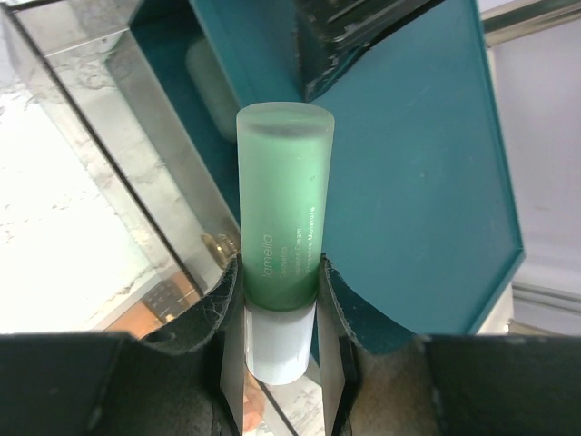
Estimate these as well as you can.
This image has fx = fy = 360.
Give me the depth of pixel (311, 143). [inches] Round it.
4in.
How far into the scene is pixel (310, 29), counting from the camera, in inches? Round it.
4in.
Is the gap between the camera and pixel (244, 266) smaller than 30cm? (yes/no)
Yes.
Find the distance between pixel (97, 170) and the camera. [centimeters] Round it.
27cm.
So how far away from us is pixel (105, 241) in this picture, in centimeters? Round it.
28cm.
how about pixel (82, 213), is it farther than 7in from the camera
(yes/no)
Yes.
